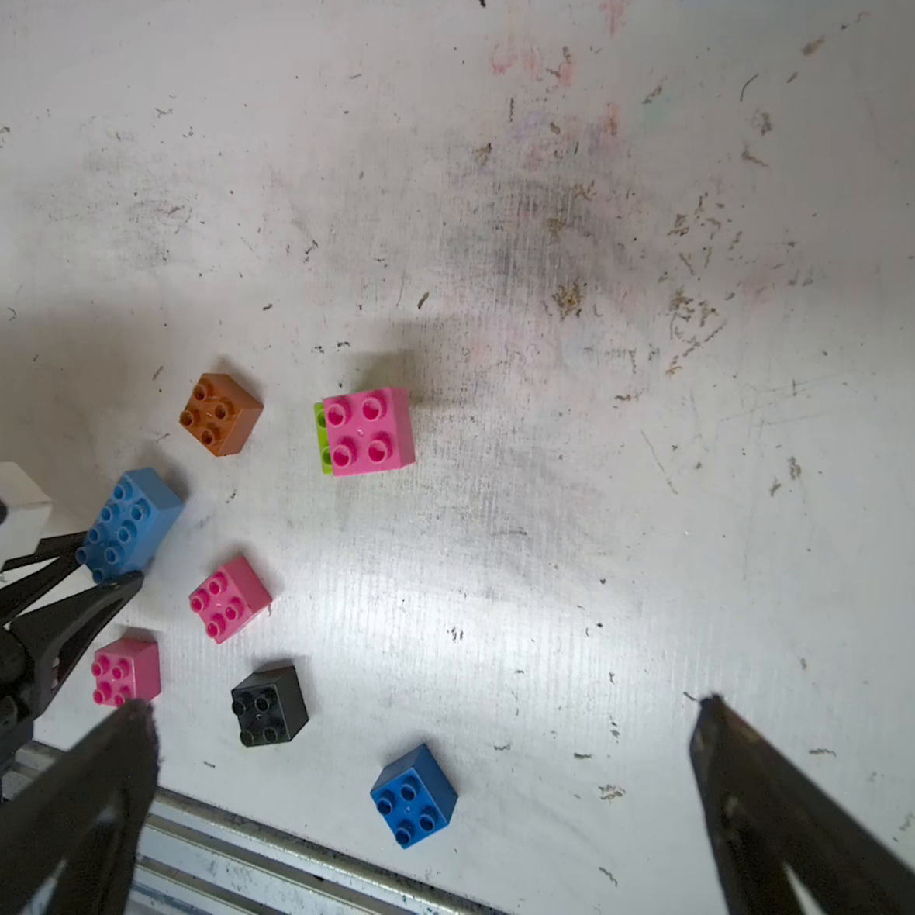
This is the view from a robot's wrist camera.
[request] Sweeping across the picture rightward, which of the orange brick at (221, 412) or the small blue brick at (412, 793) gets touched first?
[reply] The orange brick.
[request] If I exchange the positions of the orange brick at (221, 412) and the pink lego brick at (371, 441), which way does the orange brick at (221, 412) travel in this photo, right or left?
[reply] Right.
